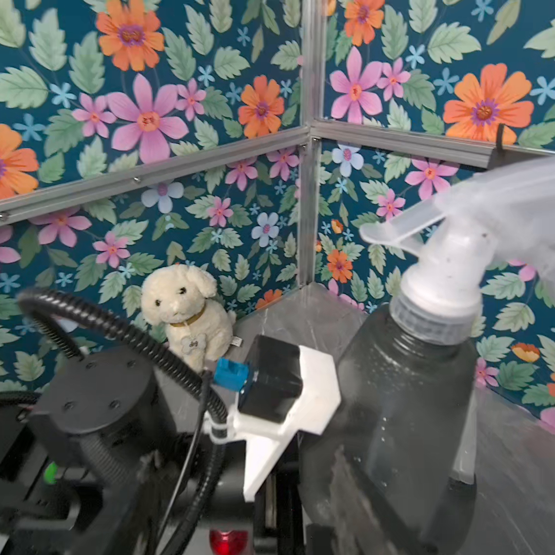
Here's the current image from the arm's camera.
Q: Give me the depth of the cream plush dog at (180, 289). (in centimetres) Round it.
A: About 64 centimetres.
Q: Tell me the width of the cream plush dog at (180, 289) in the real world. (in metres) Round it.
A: Close to 0.14 metres.
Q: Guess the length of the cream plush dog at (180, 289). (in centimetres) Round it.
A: Estimated 23 centimetres.
